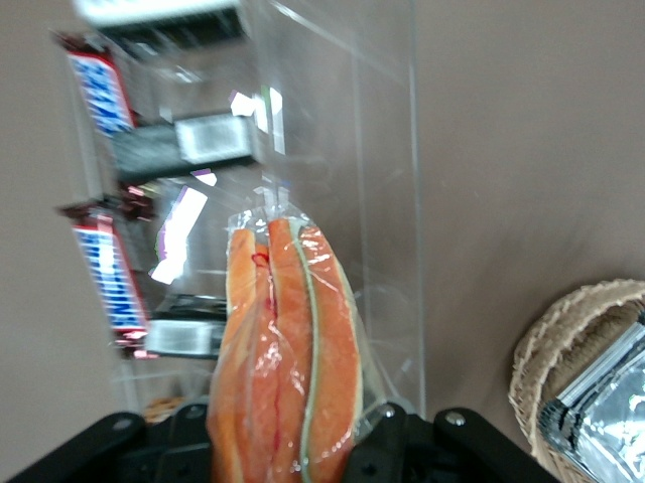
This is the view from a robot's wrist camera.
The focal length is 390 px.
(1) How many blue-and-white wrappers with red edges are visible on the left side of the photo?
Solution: Two
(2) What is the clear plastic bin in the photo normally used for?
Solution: Storing or holding items
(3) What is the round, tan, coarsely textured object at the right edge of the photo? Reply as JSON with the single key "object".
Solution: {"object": "woven basket"}
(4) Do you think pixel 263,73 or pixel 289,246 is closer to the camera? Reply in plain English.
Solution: Pretty sure it's pixel 289,246.
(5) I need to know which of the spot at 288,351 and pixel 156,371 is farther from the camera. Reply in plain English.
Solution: Pixel 156,371, I'd say.
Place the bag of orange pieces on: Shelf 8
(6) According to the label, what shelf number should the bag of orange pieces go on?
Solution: Shelf 8
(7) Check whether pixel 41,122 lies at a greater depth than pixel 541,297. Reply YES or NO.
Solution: NO
